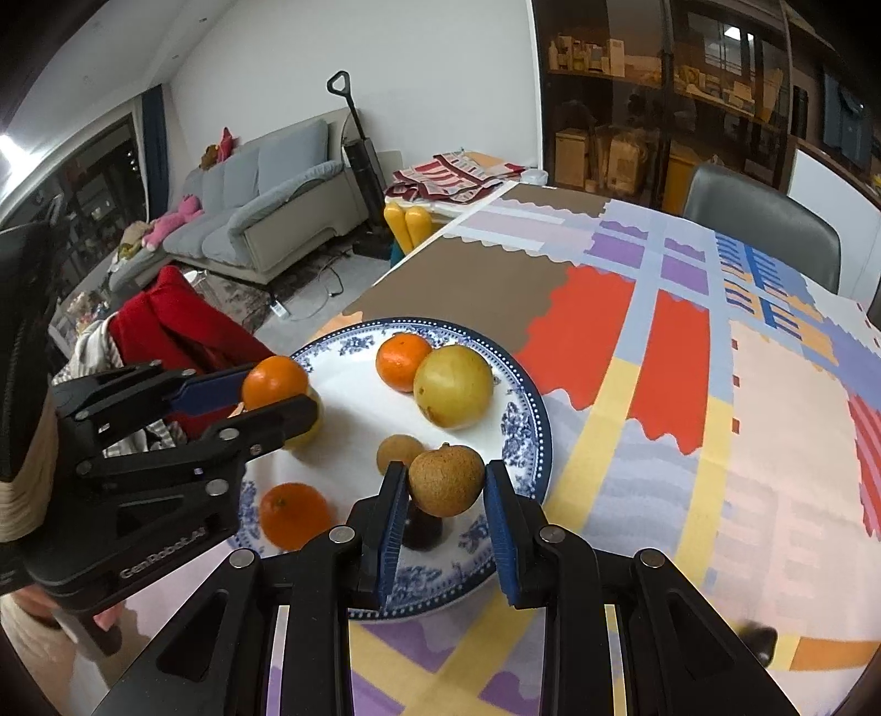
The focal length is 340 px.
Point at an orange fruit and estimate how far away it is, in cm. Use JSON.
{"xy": [399, 356], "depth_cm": 21.4}
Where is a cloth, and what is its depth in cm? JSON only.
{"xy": [451, 177], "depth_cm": 117.8}
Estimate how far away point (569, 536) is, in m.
0.076
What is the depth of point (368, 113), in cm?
140.8
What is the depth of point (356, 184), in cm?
171.8
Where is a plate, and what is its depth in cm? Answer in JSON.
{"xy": [362, 411], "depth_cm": 22.7}
